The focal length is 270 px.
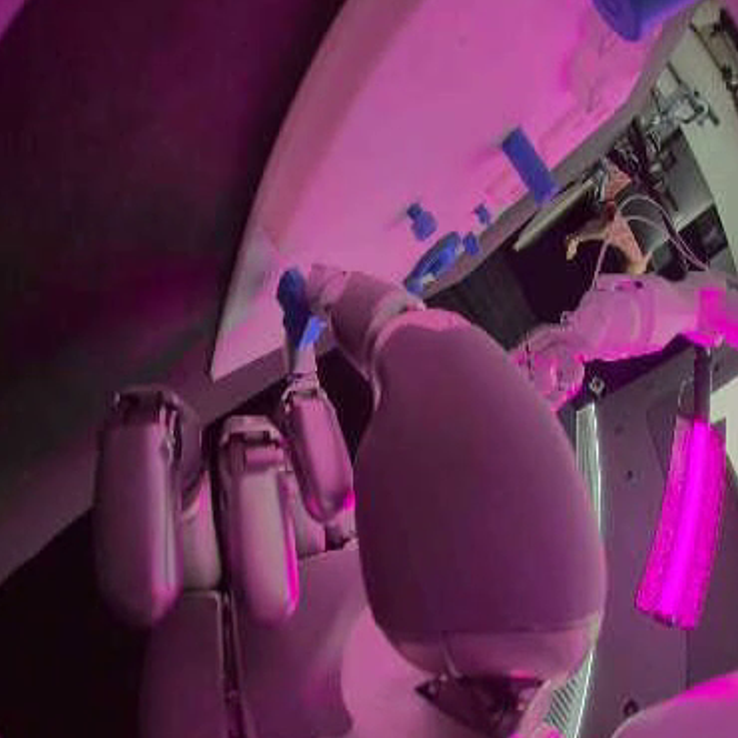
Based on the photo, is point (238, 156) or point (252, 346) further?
point (252, 346)

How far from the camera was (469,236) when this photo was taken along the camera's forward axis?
32.2cm

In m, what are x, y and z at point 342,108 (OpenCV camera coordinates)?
(-0.007, -0.055, 0.059)

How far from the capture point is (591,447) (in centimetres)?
183.8

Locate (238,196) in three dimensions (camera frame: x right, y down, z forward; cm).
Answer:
(-4.4, -4.7, 7.9)

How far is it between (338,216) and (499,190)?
0.199 metres

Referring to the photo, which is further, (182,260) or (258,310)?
(258,310)

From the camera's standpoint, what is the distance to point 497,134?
0.112 m

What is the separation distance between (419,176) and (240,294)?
0.301 feet

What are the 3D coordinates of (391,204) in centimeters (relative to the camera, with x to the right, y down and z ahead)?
(1.1, -6.3, 12.0)

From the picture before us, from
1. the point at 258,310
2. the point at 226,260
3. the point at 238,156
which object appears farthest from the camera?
the point at 258,310

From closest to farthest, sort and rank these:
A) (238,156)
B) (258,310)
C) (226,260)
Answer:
(238,156) → (226,260) → (258,310)

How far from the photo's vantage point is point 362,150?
7.5 cm

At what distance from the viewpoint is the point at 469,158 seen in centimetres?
12.2

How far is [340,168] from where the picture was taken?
0.253 feet

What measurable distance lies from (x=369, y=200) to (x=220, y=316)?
0.285 feet

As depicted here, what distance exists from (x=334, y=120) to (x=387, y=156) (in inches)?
1.14

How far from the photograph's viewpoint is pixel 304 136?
0.065 m

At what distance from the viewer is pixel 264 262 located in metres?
0.106

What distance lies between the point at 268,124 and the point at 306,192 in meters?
0.021

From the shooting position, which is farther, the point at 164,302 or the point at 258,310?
the point at 258,310

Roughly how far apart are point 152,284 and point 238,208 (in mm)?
39

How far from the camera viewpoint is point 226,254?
97mm
